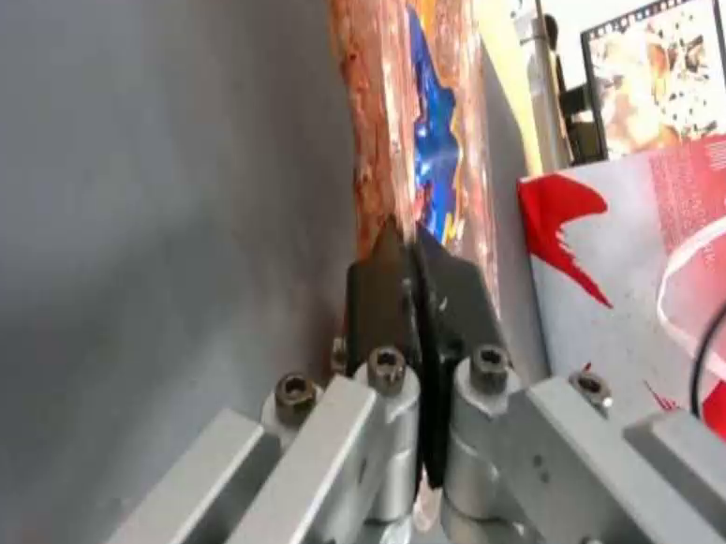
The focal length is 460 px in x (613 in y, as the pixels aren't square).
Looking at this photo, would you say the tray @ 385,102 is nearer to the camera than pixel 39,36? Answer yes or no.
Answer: no
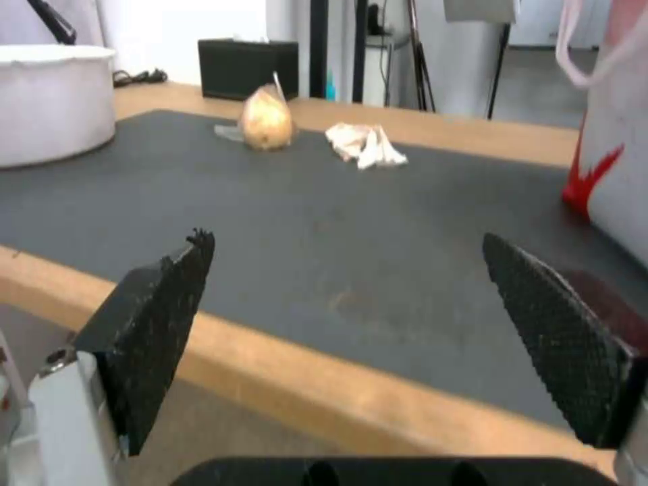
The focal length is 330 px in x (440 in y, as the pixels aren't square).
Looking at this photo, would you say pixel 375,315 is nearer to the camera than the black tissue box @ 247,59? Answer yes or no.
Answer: yes
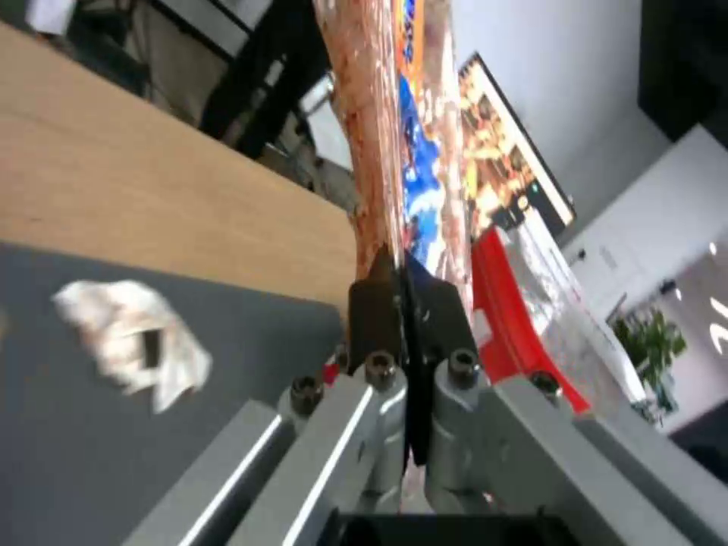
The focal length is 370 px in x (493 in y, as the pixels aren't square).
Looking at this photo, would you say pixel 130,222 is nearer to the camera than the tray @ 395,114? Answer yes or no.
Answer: no
